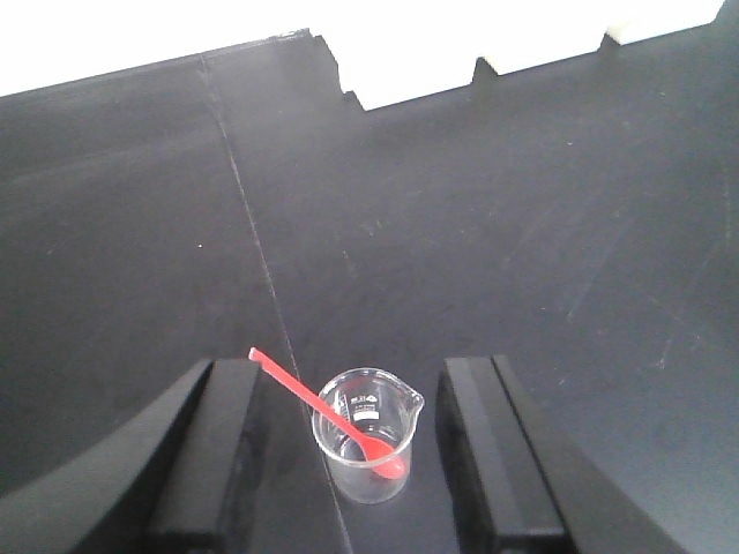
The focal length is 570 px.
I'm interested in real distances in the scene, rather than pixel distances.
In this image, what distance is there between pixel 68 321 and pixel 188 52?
16.35 inches

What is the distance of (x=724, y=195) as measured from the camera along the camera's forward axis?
0.506 metres

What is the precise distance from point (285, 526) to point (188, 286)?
21.5 centimetres

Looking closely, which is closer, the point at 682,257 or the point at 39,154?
the point at 682,257

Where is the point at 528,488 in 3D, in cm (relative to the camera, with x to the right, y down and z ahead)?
(2.4, 3.3, 7.9)

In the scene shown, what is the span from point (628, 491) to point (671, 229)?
0.235 meters

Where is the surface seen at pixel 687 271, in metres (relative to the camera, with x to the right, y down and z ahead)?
(0.264, 0.017, 0.455)

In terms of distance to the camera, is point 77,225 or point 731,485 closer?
point 731,485

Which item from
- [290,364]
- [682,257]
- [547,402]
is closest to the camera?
[547,402]

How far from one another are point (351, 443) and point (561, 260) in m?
0.236

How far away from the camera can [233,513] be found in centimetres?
8.1

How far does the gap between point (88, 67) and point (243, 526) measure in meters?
0.748

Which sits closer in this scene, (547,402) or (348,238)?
(547,402)

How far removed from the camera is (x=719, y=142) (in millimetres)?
553

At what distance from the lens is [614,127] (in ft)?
1.899

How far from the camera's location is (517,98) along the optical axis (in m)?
0.624

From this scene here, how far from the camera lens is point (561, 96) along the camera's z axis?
62.0cm

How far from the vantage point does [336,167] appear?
0.569m

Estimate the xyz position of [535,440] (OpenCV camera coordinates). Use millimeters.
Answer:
(28, 30, 89)

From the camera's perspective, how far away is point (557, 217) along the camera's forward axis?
50.2 centimetres

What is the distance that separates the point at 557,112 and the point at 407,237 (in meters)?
0.236

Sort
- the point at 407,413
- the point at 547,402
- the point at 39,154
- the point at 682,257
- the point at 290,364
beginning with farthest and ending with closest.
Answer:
the point at 39,154 → the point at 682,257 → the point at 290,364 → the point at 547,402 → the point at 407,413

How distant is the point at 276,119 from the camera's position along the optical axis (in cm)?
63.3
